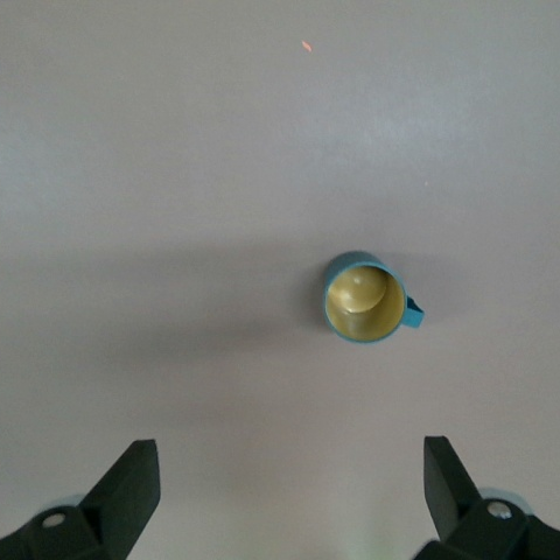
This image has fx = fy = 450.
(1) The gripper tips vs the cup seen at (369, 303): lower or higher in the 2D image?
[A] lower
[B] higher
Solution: [A]
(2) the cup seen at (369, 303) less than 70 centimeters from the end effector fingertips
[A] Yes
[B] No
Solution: [A]
